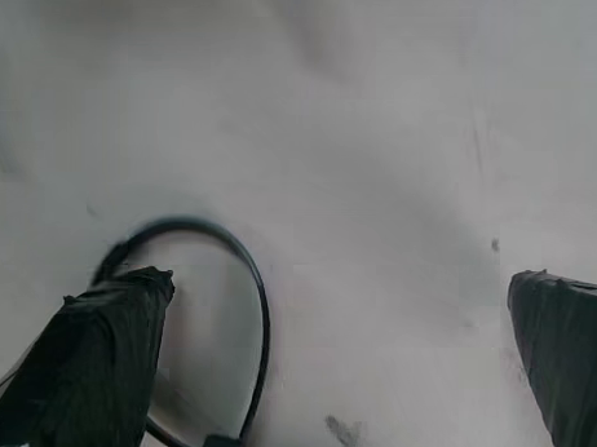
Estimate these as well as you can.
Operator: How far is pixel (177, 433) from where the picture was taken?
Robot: 10.0 centimeters
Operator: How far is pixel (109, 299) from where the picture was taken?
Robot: 8.1 centimeters
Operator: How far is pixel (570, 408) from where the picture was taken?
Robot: 7.9 centimeters
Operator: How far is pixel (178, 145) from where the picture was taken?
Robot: 11.9 centimeters
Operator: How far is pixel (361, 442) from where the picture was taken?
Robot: 10.3 centimeters
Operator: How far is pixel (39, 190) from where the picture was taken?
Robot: 11.2 centimeters
